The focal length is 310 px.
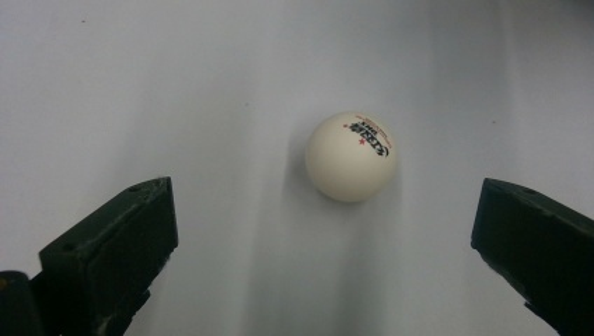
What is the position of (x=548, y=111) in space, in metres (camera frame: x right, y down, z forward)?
(0.139, -0.032, 0.167)

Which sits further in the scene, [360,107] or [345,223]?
[360,107]

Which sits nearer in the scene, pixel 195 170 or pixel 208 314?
pixel 208 314

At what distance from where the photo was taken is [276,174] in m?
0.16

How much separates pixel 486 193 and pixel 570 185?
0.392 ft

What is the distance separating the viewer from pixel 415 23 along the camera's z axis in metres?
0.19

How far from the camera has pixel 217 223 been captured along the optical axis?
153 millimetres

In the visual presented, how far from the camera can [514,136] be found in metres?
0.16

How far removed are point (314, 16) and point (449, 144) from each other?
0.381 ft

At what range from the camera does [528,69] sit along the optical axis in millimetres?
177

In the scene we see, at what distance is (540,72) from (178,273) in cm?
22.8

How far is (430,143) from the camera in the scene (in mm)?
164

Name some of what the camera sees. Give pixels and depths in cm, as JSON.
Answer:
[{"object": "ball", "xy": [350, 157], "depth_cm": 12.0}]

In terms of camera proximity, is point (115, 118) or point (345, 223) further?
point (115, 118)

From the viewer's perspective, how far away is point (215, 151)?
16.6 centimetres

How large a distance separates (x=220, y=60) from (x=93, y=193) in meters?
0.10

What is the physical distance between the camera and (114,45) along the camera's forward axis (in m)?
0.19

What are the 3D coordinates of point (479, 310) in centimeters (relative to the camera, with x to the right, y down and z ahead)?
(8.2, 6.4, 13.5)
